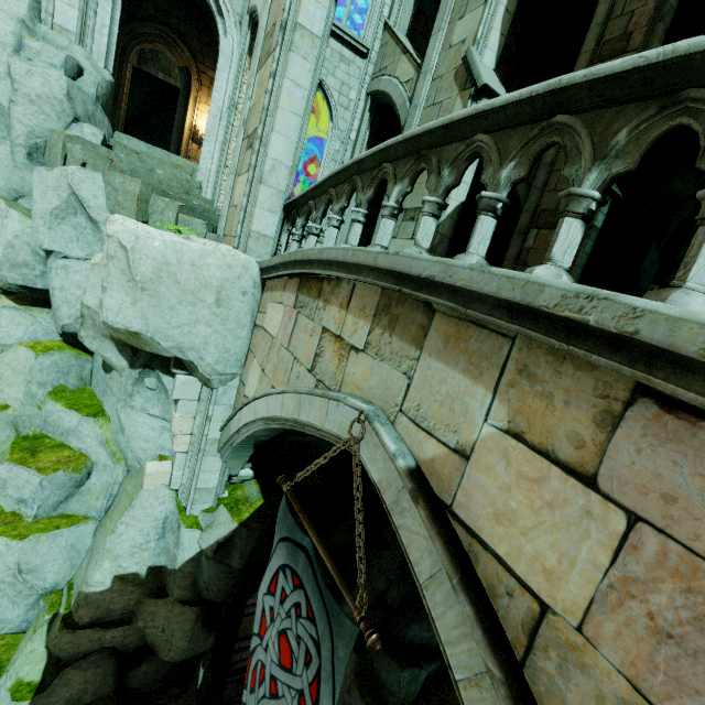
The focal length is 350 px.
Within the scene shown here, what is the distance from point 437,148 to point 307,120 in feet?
13.9

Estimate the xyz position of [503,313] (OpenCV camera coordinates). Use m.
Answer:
(0.90, -0.23, 2.10)

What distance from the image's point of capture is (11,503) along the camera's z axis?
24.7 ft

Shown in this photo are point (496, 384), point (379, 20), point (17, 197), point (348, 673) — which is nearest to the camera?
point (496, 384)

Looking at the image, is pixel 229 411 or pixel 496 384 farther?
pixel 229 411

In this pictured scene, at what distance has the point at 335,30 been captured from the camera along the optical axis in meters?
11.3

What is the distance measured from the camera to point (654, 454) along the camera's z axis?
151cm

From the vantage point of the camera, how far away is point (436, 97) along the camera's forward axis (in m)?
9.01

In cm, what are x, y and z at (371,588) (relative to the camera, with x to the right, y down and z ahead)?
(59, 727, 1085)

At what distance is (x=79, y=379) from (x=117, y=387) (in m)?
1.96

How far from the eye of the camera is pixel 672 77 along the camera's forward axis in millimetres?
1798

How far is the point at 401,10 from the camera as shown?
11641 mm

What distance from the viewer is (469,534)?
2.21 meters

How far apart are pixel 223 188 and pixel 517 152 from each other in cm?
1043

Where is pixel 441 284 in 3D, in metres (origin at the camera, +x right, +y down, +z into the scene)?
(0.63, -0.48, 2.52)

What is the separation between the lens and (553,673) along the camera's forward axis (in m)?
1.71

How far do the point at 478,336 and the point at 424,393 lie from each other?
62 centimetres

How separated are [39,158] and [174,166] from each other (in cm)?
322

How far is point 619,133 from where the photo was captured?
198 cm

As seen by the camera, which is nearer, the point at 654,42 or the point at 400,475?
the point at 400,475

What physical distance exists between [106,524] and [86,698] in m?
3.37

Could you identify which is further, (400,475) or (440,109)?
(440,109)

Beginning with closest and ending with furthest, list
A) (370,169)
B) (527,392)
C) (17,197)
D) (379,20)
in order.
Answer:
1. (527,392)
2. (370,169)
3. (17,197)
4. (379,20)
